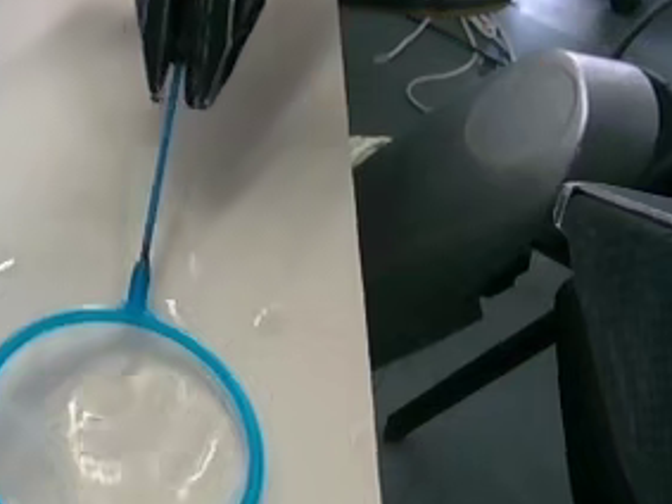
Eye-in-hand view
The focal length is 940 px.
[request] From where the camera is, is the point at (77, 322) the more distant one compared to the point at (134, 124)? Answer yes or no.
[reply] no
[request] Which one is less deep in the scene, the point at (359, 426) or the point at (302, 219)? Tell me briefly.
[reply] The point at (359, 426) is closest.
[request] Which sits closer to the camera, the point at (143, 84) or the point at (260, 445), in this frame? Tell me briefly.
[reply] the point at (260, 445)
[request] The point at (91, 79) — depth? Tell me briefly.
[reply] Around 0.307 metres.
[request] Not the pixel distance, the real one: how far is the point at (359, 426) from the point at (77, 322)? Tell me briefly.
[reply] ~0.080 metres
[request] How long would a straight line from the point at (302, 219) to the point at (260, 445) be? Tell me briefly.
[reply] Roughly 0.087 metres in a straight line.
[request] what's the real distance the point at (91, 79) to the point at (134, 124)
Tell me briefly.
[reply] Around 0.025 metres.
